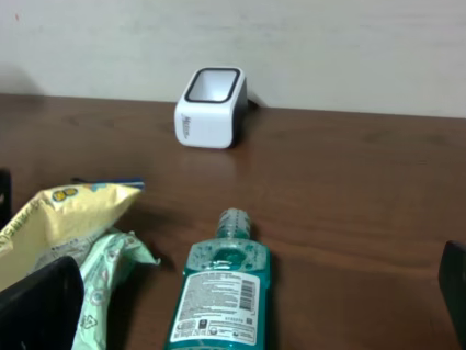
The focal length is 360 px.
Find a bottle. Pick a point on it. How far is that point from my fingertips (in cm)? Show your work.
Where the fingertips would meet: at (250, 281), depth ≈ 9.5 cm
Bottle: at (218, 316), depth ≈ 23.8 cm
Forward = object depth − fingertip depth = 23.8 − 9.5 = 14.3 cm
Right of the fingertips ≈ -2.2 cm
Down from the fingertips ≈ 7.6 cm
Straight-line distance = √(forward² + right² + down²) = √(14.3² + (-2.2)² + 7.6²) = 16.3 cm
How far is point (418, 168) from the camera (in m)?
0.438
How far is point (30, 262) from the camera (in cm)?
26.3
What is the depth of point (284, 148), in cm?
50.3
